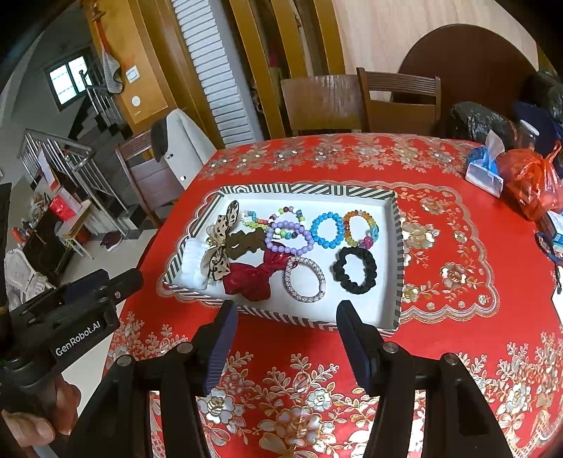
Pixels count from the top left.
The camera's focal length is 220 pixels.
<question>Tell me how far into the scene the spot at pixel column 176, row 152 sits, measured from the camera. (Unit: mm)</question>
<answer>About 782 mm.</answer>
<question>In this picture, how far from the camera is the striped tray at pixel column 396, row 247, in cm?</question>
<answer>About 27 cm.</answer>
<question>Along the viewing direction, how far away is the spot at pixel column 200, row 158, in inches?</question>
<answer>About 32 in.</answer>
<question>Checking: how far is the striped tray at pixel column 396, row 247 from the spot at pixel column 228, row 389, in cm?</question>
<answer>About 28 cm.</answer>
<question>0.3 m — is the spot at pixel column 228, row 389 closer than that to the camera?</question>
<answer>Yes.</answer>
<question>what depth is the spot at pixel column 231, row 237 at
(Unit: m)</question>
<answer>About 0.34 m.</answer>
